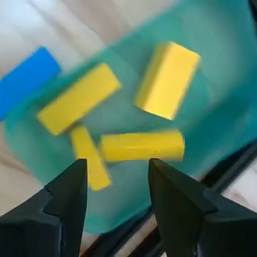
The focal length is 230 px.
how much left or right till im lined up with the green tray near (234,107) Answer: Right by 12.4 cm.
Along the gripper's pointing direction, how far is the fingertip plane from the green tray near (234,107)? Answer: 12.0 cm.
